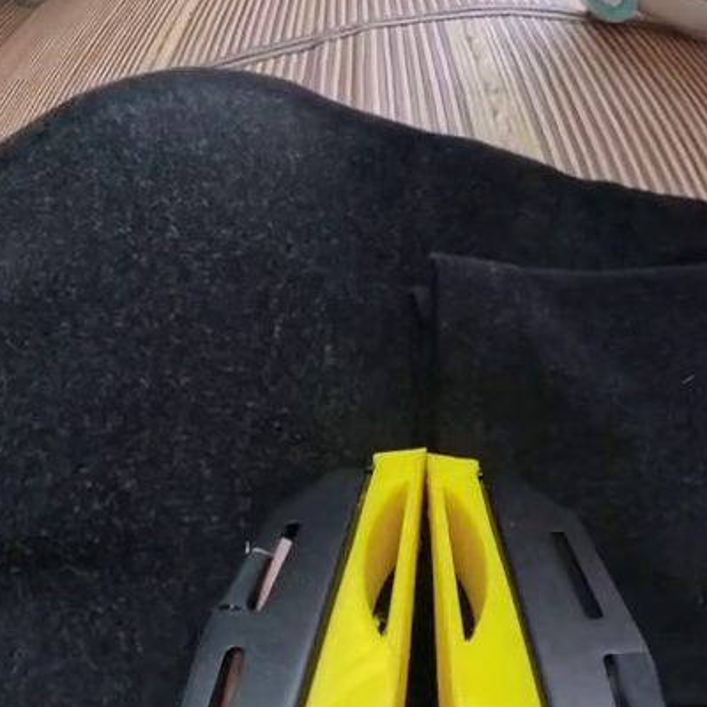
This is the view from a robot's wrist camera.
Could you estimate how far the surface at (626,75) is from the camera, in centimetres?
36.9 cm

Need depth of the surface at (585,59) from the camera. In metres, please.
0.386 m

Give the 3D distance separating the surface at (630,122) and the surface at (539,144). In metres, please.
0.083 m

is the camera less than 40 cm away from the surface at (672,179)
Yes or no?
yes

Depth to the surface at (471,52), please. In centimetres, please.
40.8 cm

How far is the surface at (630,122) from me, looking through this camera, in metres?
0.335 m

